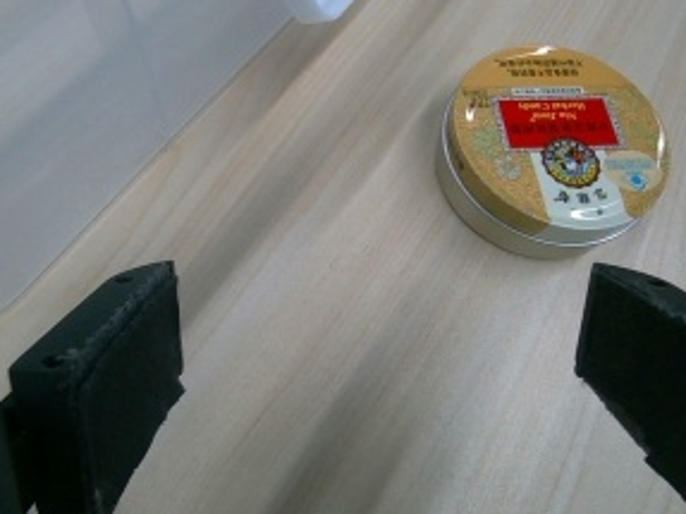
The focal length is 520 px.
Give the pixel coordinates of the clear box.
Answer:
(8, 115)

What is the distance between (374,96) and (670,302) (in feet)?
0.441

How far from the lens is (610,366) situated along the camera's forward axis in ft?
0.287

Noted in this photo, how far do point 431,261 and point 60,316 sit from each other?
0.369 feet

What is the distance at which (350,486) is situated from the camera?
13.9 cm

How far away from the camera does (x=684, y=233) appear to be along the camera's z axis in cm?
18.2

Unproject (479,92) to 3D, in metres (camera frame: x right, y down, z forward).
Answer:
(0.043, -0.052, 0.165)

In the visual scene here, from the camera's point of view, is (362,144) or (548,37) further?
(548,37)

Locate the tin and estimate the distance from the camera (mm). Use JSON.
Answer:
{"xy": [550, 151], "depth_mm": 158}

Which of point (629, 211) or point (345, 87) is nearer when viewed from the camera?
point (629, 211)

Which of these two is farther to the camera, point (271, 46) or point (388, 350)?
point (271, 46)

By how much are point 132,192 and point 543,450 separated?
0.483ft

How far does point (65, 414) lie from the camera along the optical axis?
6.2cm

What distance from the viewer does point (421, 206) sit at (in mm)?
174

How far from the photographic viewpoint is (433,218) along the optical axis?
0.567ft

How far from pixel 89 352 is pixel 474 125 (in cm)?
13.0

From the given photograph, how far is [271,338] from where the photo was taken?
15.1 centimetres

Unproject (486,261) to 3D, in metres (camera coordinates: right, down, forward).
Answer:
(0.046, 0.002, 0.169)

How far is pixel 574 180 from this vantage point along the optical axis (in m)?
0.155
